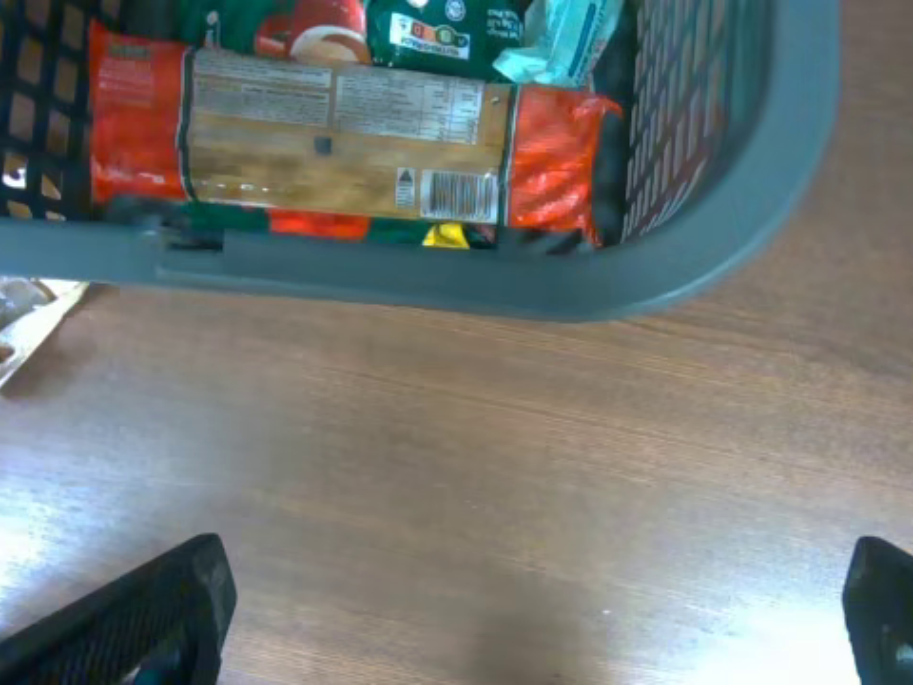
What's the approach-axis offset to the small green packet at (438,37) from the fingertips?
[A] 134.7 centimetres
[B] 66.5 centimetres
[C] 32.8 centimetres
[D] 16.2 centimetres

C

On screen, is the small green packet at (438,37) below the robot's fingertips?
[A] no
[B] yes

A

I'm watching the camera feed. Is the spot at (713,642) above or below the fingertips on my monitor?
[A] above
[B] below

B

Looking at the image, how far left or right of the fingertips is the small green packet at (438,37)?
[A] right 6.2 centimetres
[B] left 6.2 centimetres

B

